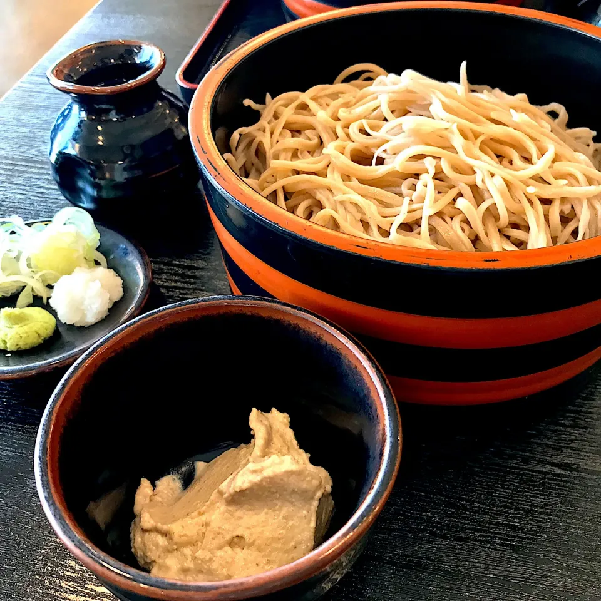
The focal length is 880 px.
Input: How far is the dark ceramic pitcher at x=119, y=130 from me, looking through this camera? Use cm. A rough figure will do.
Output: Its depth is about 47cm.
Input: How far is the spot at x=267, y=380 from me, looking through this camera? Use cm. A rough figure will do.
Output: Its depth is about 38cm.
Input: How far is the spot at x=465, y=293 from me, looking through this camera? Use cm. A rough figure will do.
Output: Its depth is about 33cm.
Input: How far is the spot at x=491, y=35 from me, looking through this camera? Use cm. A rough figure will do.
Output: Its depth is about 47cm.
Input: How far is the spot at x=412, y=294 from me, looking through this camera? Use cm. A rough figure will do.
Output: Its depth is about 34cm.
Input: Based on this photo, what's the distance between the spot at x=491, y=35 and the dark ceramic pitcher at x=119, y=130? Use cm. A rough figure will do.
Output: Just about 21cm.
